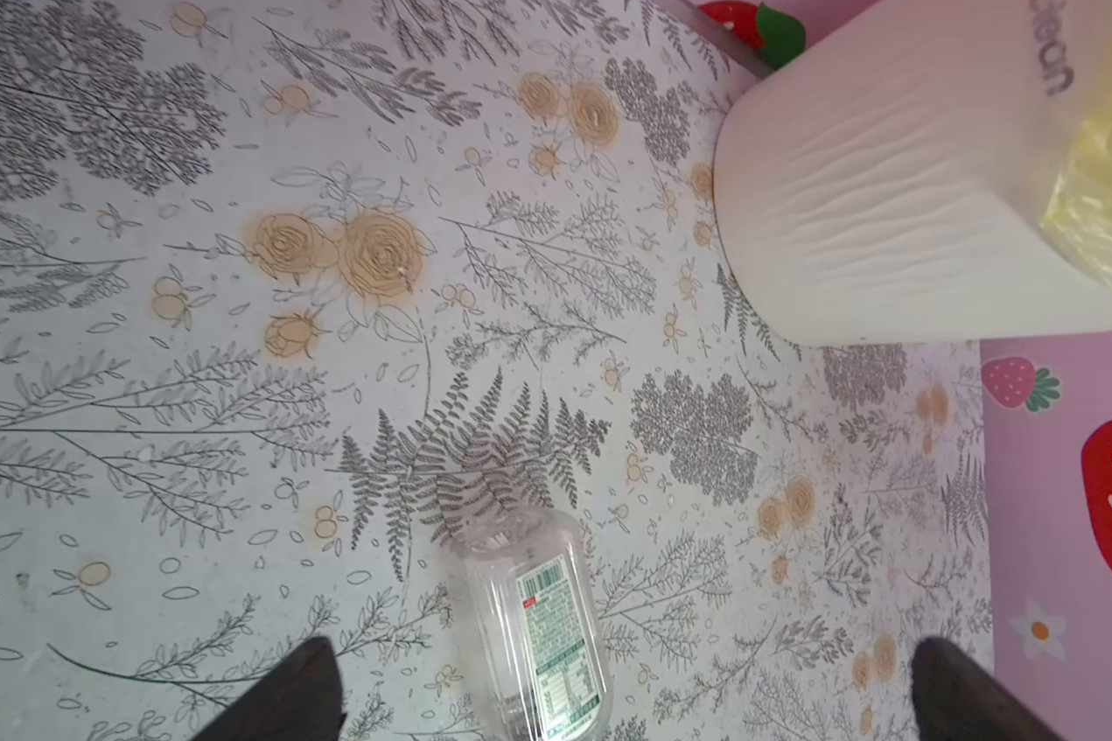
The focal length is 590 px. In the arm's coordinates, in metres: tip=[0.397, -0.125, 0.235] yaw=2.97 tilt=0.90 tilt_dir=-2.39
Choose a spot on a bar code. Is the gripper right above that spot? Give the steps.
Bar code: at (547, 575)
Spot straight below the gripper: (322, 542)
Offset right in the image ~ 0.084 m
Offset up in the image ~ -0.015 m
Image right, in the arm's axes = (cos(yaw), sin(yaw)) = (cos(2.97), sin(2.97)) = (-0.985, 0.171)
Image up, in the arm's axes = (-sin(yaw), cos(yaw)) = (-0.171, -0.985)
Move = offset right * image right + offset up * image up = 0.084 * (-0.985, 0.171) + (-0.015) * (-0.171, -0.985) = (-0.080, 0.029) m
Target = tip + move = (0.397, -0.125) + (-0.080, 0.029) = (0.317, -0.096) m
Distance to move = sqrt((-0.080)**2 + 0.029**2) = 0.085 m
Lined up (within 0.02 m)? 0.085 >= 0.02, so no
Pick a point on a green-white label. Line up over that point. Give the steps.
Green-white label: at (564, 684)
Spot straight below the gripper: (322, 542)
Offset right in the image ~ 0.097 m
Offset up in the image ~ -0.060 m
Image right, in the arm's axes = (cos(yaw), sin(yaw)) = (cos(2.97), sin(2.97)) = (-0.985, 0.171)
Image up, in the arm's axes = (-sin(yaw), cos(yaw)) = (-0.171, -0.985)
Move = offset right * image right + offset up * image up = 0.097 * (-0.985, 0.171) + (-0.060) * (-0.171, -0.985) = (-0.085, 0.076) m
Target = tip + move = (0.397, -0.125) + (-0.085, 0.076) = (0.312, -0.049) m
Distance to move = sqrt((-0.085)**2 + 0.076**2) = 0.114 m
Lined up before moving (within 0.02 m)? 0.114 >= 0.02, so no
